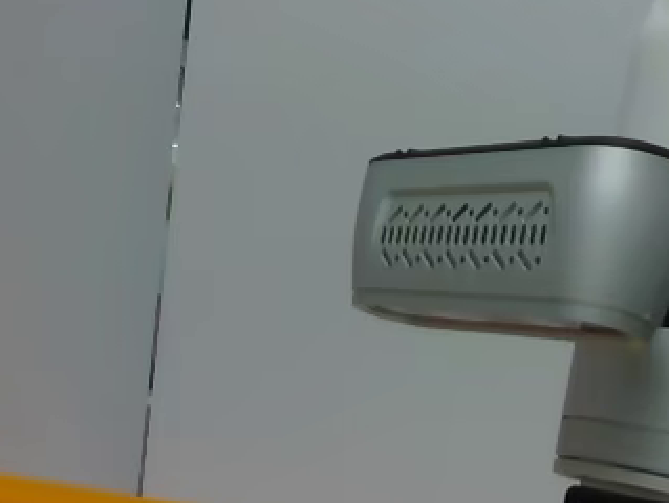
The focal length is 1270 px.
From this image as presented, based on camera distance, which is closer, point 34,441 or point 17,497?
point 17,497

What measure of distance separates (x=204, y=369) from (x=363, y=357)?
0.115 meters

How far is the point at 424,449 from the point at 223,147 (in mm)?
247

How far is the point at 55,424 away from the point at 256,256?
0.583 ft

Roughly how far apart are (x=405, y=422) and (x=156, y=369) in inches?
7.14

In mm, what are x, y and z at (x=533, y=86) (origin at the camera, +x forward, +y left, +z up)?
(817, -126, 105)

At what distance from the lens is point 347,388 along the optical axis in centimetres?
84.3

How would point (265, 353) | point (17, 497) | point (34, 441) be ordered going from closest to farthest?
point (17, 497)
point (34, 441)
point (265, 353)

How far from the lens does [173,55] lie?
88.9cm

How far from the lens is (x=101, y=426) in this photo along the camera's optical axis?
2.751 ft

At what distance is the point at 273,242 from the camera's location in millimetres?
866

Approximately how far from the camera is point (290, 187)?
0.865m

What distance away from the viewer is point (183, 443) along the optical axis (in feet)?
2.880

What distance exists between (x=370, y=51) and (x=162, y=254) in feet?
0.664

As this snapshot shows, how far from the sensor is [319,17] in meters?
0.866

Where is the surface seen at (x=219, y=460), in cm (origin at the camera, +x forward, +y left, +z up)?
(86.8, 7.8, -14.2)

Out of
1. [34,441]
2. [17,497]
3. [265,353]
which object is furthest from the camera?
[265,353]

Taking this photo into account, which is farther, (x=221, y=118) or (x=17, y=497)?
(x=221, y=118)

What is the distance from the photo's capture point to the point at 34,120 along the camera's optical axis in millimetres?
746

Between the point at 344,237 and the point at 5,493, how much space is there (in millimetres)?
334

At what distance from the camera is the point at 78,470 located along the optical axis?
0.819 m

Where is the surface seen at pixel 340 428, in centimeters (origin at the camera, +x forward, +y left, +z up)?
(84.3, -0.4, -11.6)
